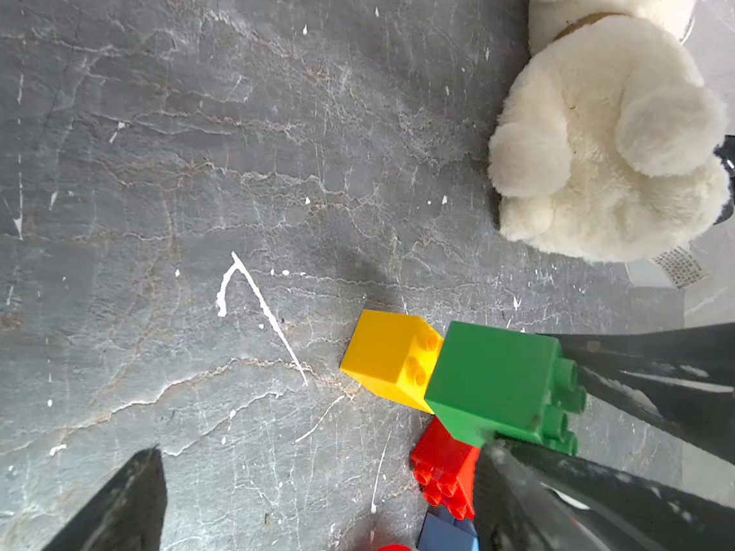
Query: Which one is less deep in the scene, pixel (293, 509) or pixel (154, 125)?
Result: pixel (154, 125)
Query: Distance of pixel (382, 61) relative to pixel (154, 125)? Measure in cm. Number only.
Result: 14.2
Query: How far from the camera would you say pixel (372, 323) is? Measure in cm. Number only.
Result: 22.7
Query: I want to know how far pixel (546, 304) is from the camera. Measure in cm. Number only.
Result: 39.2
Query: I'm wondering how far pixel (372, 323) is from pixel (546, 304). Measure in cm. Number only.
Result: 22.1
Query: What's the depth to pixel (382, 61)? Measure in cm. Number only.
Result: 24.5
